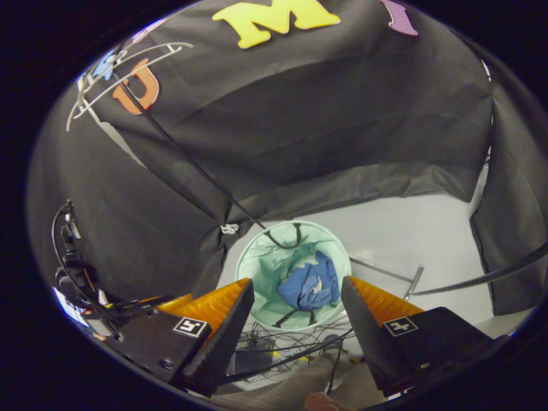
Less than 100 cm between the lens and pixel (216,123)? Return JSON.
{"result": true}

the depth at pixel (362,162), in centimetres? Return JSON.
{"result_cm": 85.4}

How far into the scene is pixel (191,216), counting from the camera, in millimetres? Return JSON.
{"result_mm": 1152}

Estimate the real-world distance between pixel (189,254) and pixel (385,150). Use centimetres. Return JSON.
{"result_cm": 148.0}

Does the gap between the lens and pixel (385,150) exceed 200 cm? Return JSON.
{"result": false}

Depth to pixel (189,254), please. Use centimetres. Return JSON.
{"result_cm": 123.3}

